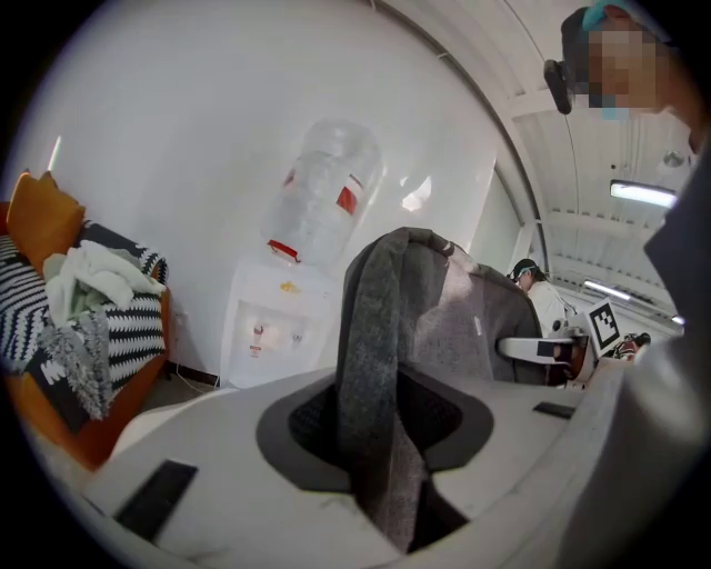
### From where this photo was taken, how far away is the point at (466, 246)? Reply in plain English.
Seen from the camera, the point at (466, 246) lies at a depth of 111.1 cm.

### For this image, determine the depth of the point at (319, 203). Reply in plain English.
Along the camera's viewing axis, the point at (319, 203) is 40.7 cm out.

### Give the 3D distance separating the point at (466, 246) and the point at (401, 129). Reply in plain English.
Going straight from the point at (466, 246) to the point at (401, 129) covers 88.4 cm.

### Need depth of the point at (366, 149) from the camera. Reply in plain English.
Along the camera's viewing axis, the point at (366, 149) is 44.2 cm out.

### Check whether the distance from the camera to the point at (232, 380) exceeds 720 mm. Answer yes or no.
no

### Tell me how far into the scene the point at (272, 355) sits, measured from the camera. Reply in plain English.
The depth of the point at (272, 355) is 45.4 cm.

